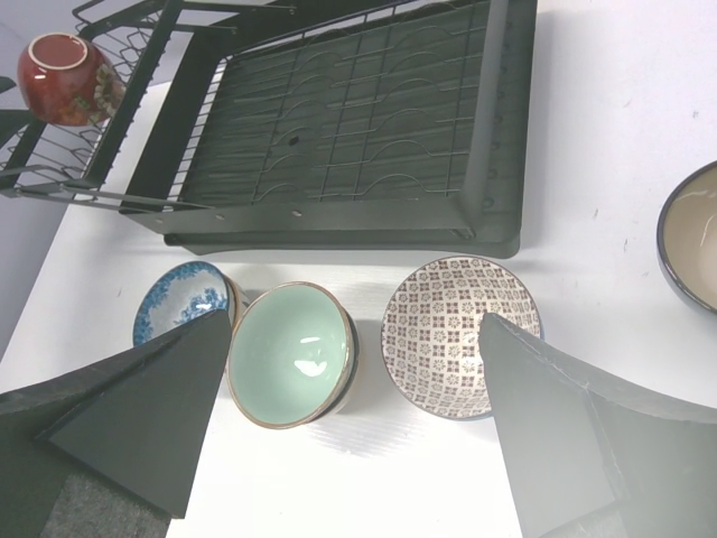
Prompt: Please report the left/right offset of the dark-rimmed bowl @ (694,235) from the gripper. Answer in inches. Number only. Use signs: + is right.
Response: 9.4

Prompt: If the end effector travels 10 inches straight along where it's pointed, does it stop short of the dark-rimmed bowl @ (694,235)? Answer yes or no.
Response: no

